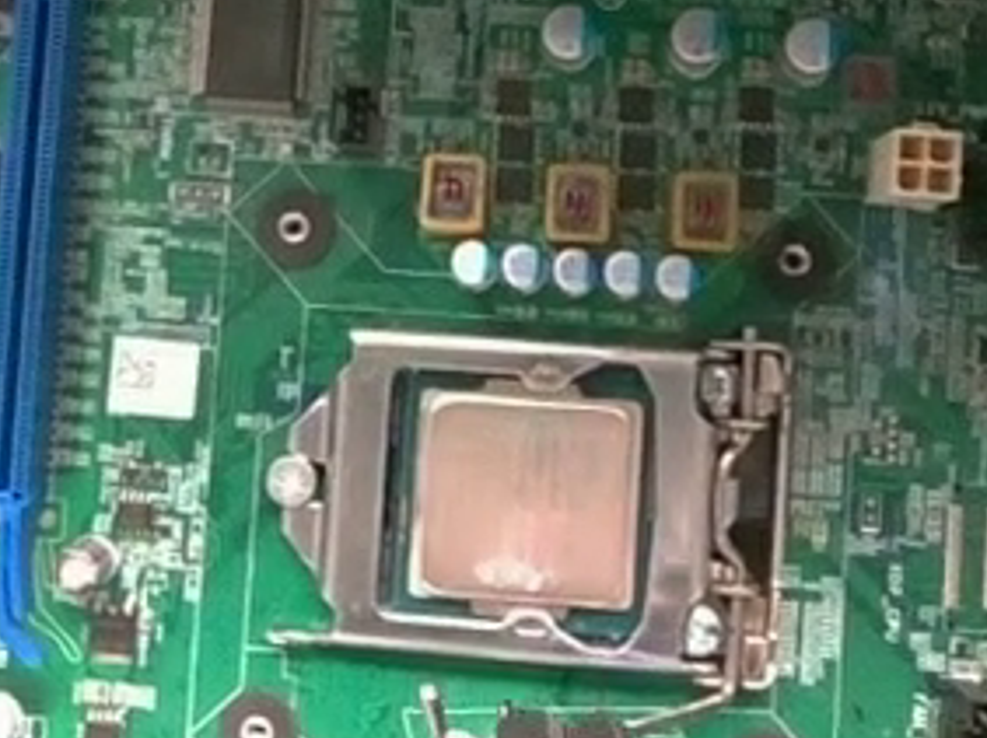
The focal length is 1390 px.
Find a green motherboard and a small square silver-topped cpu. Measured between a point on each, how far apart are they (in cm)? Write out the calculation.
Green motherboard: at (463, 169), depth ≈ 20.2 cm
Small square silver-topped cpu: at (526, 477), depth ≈ 19.9 cm
Difference across the image ≈ 4.5 cm
Depth difference = 20.2 - 19.9 = 0.3 cm
Total distance = sqrt(difference across the image^2 + depth difference^2) = sqrt(4.5^2 + 0.3^2) = 4.5 cm
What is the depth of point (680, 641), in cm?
20.0
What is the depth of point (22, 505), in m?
0.194
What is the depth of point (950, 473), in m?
0.203
